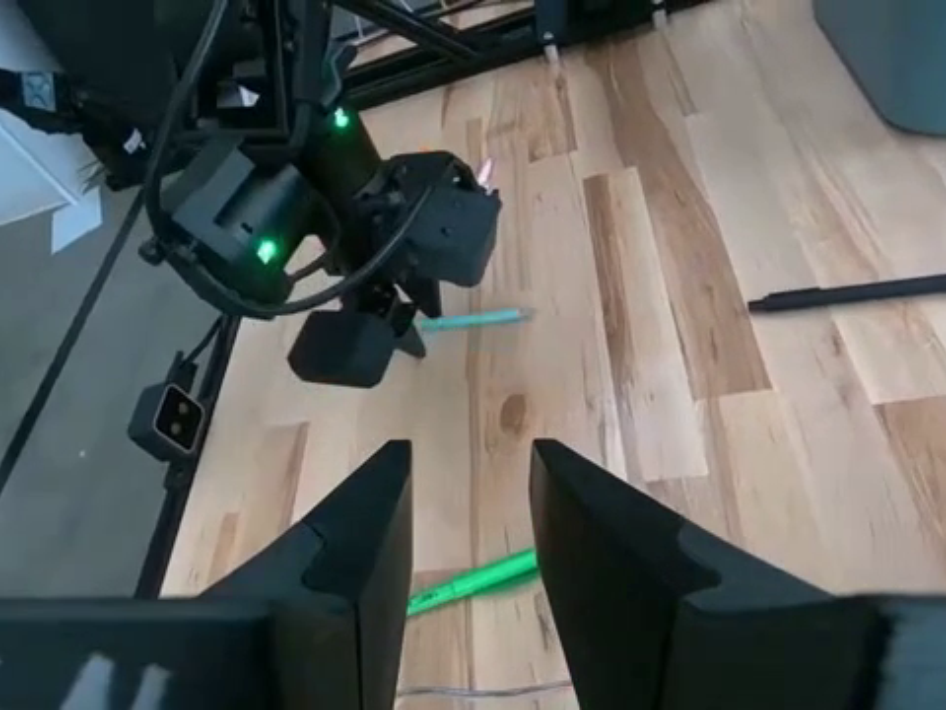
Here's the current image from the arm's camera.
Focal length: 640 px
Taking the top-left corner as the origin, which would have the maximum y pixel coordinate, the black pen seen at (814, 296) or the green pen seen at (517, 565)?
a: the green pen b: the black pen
a

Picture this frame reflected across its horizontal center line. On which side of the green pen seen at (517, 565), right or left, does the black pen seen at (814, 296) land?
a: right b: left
a

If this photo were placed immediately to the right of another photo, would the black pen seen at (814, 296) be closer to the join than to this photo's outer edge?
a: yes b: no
b

